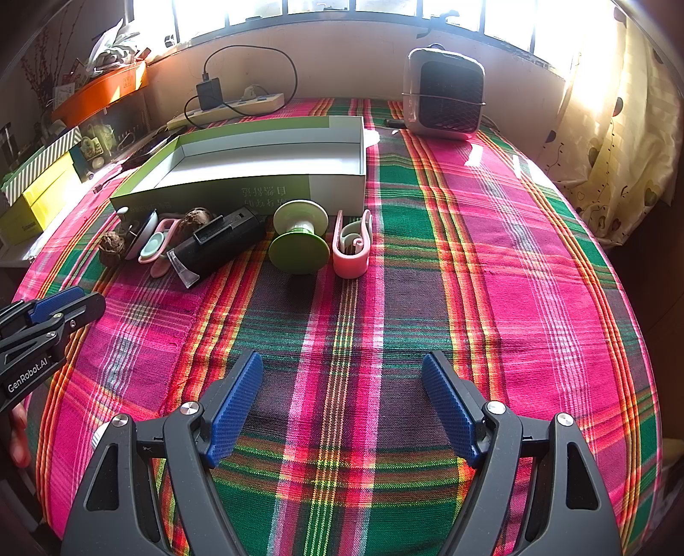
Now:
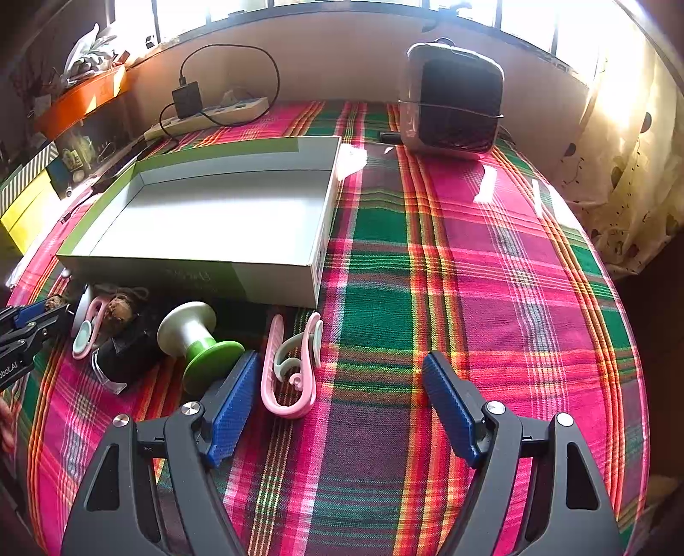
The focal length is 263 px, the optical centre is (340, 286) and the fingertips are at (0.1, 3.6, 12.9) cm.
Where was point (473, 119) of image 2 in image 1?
[461, 107]
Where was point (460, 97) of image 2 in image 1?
[451, 90]
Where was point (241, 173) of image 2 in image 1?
[278, 145]
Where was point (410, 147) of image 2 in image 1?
[412, 130]
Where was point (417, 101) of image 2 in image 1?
[417, 93]
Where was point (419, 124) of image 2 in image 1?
[419, 112]
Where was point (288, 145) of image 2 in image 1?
[320, 122]
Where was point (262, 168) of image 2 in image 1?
[297, 140]
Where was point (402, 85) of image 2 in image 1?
[405, 81]
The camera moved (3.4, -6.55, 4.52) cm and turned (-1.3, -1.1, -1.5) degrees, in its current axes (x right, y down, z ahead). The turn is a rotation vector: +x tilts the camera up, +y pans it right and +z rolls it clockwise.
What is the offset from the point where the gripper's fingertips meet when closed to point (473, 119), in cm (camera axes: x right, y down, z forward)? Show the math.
Same point in image 1: (461, 107)
Lens distortion: too large to triangulate
Depth ≈ 20.5 cm
Right of the camera ≈ 13.7 cm
Down from the camera ≈ -17.2 cm
From the fingertips = (right, down, depth) - fingertips = (13.7, -17.2, 20.5) - (0.1, 3.6, 12.9) = (13.6, -20.8, 7.6) cm
Is that point where the fingertips would close? no
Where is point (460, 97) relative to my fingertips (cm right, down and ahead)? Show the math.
Same point in image 1: (451, 90)
Lens distortion: too large to triangulate
Depth ≈ 19.0 cm
Right of the camera ≈ 11.9 cm
Down from the camera ≈ -18.7 cm
From the fingertips = (right, down, depth) - fingertips = (11.9, -18.7, 19.0) - (0.1, 3.6, 12.9) = (11.8, -22.3, 6.1) cm
Is that point where the fingertips would close? no
